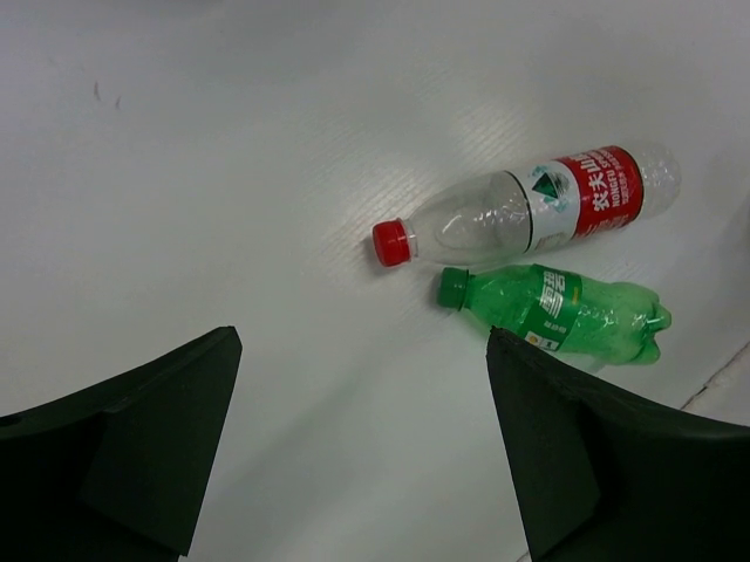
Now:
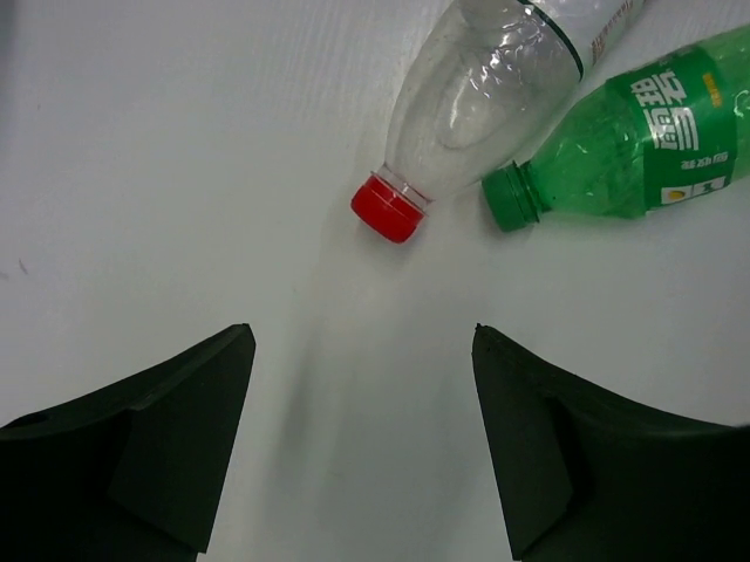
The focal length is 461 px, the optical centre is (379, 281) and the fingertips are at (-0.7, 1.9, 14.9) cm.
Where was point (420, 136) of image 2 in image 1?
[427, 222]
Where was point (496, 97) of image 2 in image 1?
[481, 230]
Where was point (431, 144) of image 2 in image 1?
[429, 231]
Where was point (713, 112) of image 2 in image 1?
[570, 306]
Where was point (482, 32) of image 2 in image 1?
[496, 195]
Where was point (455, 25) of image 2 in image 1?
[484, 183]
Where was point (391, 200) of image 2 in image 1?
[401, 238]
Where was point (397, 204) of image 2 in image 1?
[403, 243]
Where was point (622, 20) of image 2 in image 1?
[557, 239]
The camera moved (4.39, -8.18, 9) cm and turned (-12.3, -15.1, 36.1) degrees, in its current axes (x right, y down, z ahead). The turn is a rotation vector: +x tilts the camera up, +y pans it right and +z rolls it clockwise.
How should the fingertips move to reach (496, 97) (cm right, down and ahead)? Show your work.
Same point in image 1: (481, 230)
Lens distortion: small
With the camera's turn undone = (481, 230) rotated by (12.3, 15.1, -36.1) degrees = (529, 22)
Shift in y = 22 − 97 = -75 px
Pixels from centre = 22 − 281 = -259 px
Depth = (focal length × move down − pixels from centre × move ahead) / shift = (461 × (-8.18) − (-259) × 9) / (-75) = (-3770.98 − (-2331)) / (-75) = -1439.98 / (-75) = 19.2 cm
Right of the camera = (x − centre x) × depth / focal length = (496 − 379) × 19.2 / 461 = 4.9 cm
Down from the camera = (y − centre y) × depth / focal length = (97 − 281) × 19.2 / 461 = -7.7 cm
Offset = (right, down, depth) − fingertips = (4.9, -7.7, 19.2) − (-0.7, 1.9, 14.9) = (5.6, -9.6, 4.3) cm
If I closed now, would that point be between the fingertips? no
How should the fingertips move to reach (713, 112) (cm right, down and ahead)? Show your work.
Same point in image 1: (570, 306)
Lens distortion: small
With the camera's turn undone = (570, 306) rotated by (12.3, 15.1, -36.1) degrees = (676, 23)
Shift in y = 23 − 112 = -89 px
Pixels from centre = 23 − 281 = -258 px
Depth = (focal length × move down − pixels from centre × move ahead) / shift = (461 × (-8.18) − (-258) × 9) / (-89) = (-3770.98 − (-2322)) / (-89) = -1448.98 / (-89) = 16.3 cm
Right of the camera ≈ 12.0 cm
Down from the camera ≈ -6.1 cm
Offset = (right, down, depth) − fingertips = (12.0, -6.1, 16.3) − (-0.7, 1.9, 14.9) = (12.7, -8.0, 1.4) cm
If I closed now, would that point be between the fingertips? no
